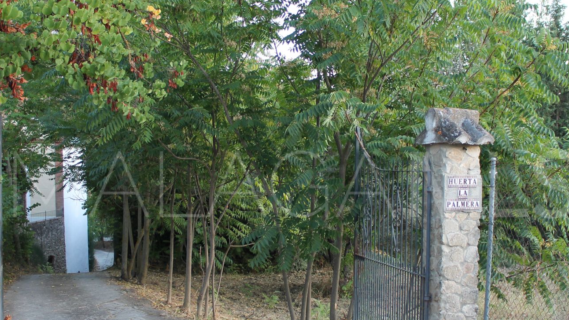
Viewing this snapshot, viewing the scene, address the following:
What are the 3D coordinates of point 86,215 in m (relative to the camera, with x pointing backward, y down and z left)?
(-20.89, 1.92, 6.87)

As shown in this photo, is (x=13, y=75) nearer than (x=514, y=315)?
Yes

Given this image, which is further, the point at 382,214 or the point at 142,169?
the point at 142,169

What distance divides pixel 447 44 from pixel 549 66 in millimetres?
1436

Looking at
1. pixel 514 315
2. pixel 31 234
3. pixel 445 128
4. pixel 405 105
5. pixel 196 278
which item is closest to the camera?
pixel 445 128

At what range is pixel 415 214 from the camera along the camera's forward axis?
650 centimetres

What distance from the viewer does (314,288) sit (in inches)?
714

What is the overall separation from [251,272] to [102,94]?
15.4m

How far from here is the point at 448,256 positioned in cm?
607

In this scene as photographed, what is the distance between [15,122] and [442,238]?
13194 mm

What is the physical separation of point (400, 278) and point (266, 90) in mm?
4352

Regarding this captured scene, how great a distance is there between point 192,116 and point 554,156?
5241mm

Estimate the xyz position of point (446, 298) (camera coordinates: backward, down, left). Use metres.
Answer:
(-6.03, 1.40, -1.64)

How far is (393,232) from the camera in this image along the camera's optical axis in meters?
6.88

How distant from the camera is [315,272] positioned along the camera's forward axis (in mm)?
20358

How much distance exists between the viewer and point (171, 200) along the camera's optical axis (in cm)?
1558

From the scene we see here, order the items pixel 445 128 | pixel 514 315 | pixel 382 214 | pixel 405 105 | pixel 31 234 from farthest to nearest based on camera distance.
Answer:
pixel 31 234
pixel 514 315
pixel 405 105
pixel 382 214
pixel 445 128

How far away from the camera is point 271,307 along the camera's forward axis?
53.5 ft

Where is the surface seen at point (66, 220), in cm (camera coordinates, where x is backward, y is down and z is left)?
(-2572, 260, 931)

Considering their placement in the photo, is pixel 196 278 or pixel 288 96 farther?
pixel 196 278

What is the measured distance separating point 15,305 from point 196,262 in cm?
777

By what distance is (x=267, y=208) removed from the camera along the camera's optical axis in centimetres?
1334

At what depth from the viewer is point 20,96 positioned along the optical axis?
23.8 feet
